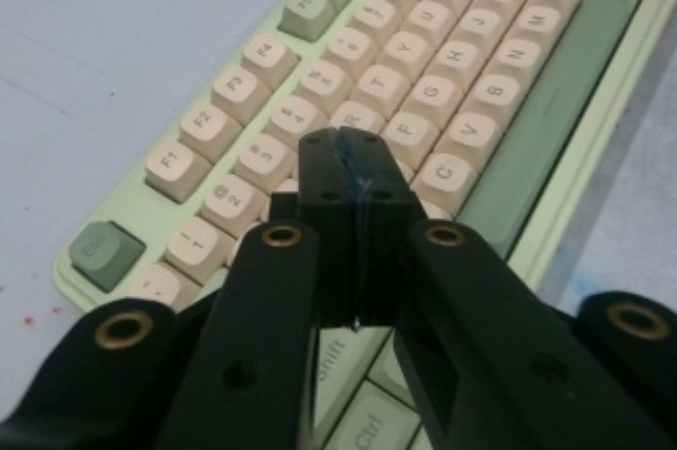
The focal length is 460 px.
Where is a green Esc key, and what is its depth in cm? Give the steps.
Location: (104, 249)
Edge pixels: (80, 233), (126, 270)
Span in pixels = √((126 - 80)² + (270 - 233)²) = 59 px
True span ≈ 1.9 cm
Depth = focal length × true span / span in pixels = 460 × 1.9 / 59 = 14.8 cm
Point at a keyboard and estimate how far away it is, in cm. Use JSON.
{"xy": [465, 49], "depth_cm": 16.8}
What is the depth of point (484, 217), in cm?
13.8
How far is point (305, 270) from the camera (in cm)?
7.0
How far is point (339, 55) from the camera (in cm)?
17.3
